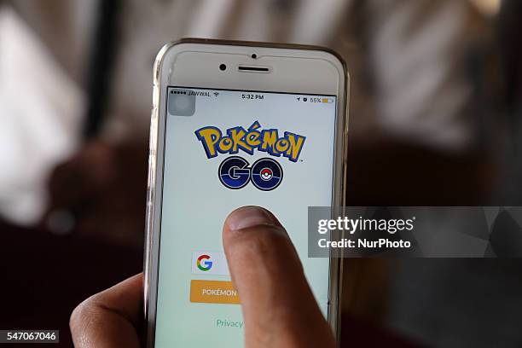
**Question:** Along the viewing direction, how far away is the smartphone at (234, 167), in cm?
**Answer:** In camera coordinates, the smartphone at (234, 167) has a depth of 29.2 centimetres.

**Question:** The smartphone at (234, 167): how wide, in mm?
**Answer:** The true width of the smartphone at (234, 167) is 70 millimetres.

